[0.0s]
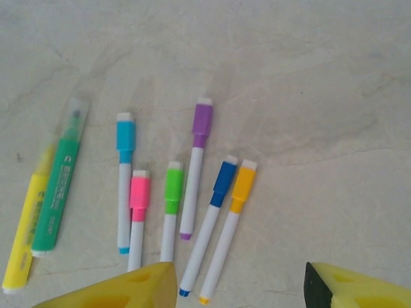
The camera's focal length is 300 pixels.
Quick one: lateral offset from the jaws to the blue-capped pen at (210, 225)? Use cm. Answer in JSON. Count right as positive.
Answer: {"right_cm": -2.1}
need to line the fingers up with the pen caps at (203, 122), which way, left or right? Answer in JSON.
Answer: {"result": "left"}
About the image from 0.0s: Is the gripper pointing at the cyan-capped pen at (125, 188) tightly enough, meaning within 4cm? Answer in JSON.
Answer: {"result": false}
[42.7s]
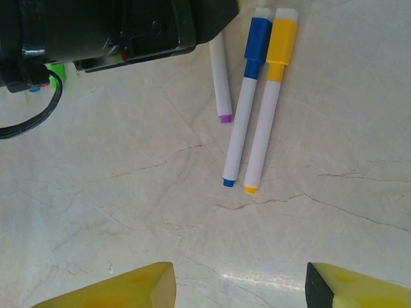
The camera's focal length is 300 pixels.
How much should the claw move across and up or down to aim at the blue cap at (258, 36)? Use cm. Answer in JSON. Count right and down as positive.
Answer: {"right_cm": 1.1, "down_cm": -6.4}
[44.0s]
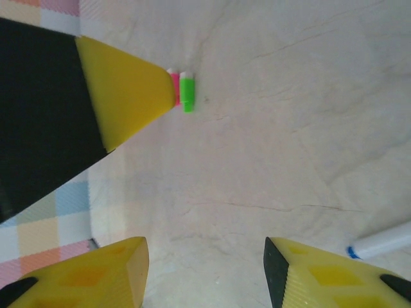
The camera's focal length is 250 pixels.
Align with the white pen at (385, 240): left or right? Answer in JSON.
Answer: {"result": "right"}
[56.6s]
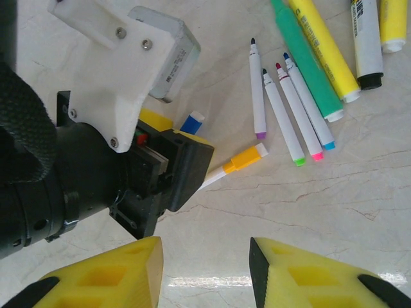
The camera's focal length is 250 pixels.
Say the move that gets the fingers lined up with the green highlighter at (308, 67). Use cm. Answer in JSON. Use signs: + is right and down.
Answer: {"right_cm": 8.1, "down_cm": -4.7}
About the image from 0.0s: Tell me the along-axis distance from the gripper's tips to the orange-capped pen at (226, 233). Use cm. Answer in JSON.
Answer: {"result_cm": 11.0}
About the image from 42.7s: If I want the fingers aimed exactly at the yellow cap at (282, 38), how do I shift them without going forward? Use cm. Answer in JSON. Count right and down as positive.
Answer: {"right_cm": 2.5, "down_cm": -6.4}
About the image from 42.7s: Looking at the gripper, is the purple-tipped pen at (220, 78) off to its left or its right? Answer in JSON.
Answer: {"result": "left"}
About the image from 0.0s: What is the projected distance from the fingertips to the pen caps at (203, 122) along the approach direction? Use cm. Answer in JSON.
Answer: {"result_cm": 15.7}
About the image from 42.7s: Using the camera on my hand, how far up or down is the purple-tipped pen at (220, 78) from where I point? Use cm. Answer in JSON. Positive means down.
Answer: {"down_cm": -3.8}
